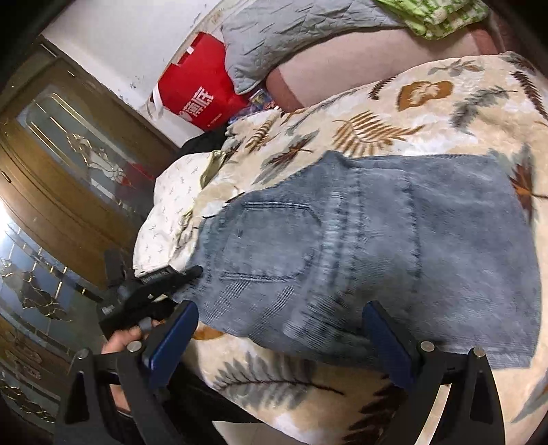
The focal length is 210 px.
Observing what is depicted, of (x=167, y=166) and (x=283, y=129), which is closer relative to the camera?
(x=283, y=129)

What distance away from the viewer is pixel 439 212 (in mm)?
138

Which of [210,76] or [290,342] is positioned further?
[210,76]

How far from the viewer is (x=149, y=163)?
3.446 ft

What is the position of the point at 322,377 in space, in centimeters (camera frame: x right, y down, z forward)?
(3.7, 11.2, 14.4)

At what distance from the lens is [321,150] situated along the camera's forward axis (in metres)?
0.326

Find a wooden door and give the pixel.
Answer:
[69, 160]

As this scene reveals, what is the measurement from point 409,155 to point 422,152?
0.055ft

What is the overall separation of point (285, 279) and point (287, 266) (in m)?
0.015

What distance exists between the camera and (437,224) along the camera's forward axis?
13.4 cm

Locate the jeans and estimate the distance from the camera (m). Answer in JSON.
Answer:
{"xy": [360, 246], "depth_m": 0.172}

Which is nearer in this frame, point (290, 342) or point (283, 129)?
point (290, 342)

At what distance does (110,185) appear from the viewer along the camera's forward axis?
34.59 inches

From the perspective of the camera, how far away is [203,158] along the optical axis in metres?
0.604

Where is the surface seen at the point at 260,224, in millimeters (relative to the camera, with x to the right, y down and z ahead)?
(-21, -20, 269)

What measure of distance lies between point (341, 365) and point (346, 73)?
2.126 ft

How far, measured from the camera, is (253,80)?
559 mm

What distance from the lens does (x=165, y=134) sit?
3.580 feet

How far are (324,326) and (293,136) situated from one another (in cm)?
41.4
